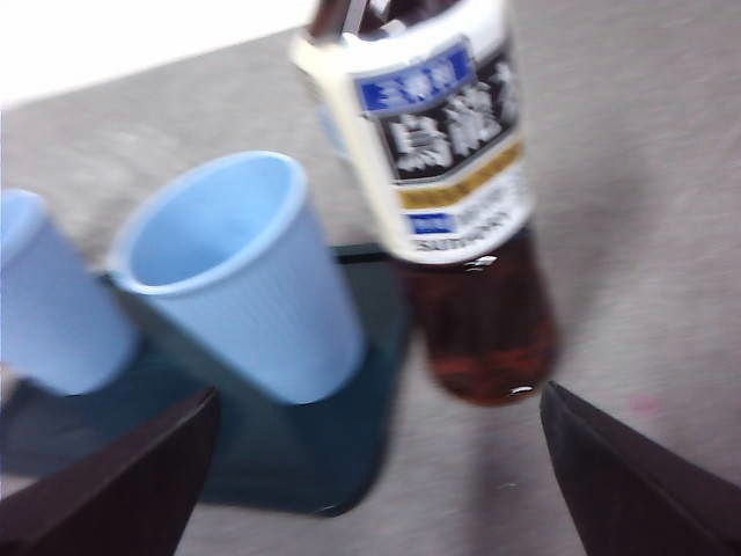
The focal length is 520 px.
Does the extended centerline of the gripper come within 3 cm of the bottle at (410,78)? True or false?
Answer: false
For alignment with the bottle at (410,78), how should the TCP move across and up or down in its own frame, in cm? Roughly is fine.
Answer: Shift 1 cm right and 7 cm up.
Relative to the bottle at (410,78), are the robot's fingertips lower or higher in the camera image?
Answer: The robot's fingertips are lower in the camera image.
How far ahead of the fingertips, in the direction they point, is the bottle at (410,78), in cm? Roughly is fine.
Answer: That'd be 3 cm.
